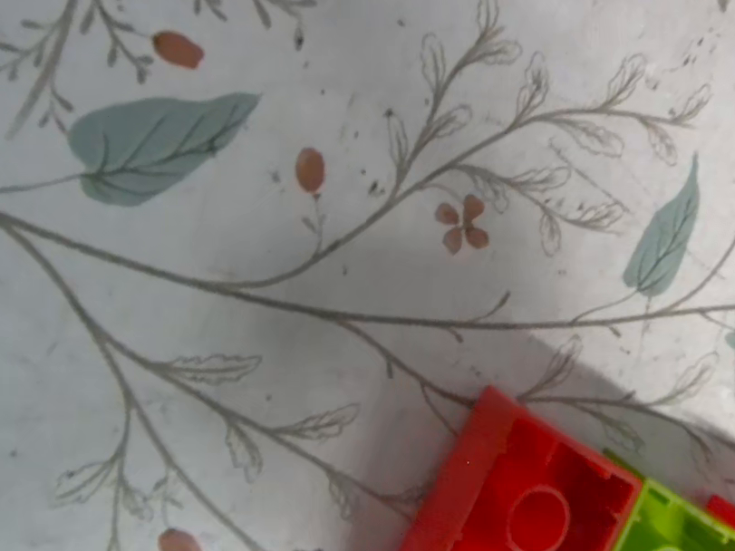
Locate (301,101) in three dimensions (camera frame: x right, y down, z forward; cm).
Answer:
(-1.2, -3.3, 12.6)

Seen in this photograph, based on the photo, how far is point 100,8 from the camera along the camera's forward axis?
0.400 ft

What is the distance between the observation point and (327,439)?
0.431 ft

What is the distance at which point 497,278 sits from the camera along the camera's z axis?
13.2 centimetres

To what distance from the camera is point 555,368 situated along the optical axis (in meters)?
0.135

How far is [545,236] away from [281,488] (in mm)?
73

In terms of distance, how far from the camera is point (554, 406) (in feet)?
0.445

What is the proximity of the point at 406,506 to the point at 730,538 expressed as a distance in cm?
6.9

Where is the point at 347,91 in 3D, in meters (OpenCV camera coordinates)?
(-0.003, -0.035, 0.127)

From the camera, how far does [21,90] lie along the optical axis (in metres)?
0.122

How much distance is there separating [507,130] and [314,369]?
0.062 meters

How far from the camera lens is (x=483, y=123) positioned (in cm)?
13.0

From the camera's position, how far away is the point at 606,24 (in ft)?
0.428

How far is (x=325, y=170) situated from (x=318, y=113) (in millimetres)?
11

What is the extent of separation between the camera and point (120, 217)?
0.125 m

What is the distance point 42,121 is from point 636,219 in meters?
0.120

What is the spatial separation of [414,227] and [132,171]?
53mm

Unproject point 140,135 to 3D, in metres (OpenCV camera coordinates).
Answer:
(-0.040, -0.024, 0.124)
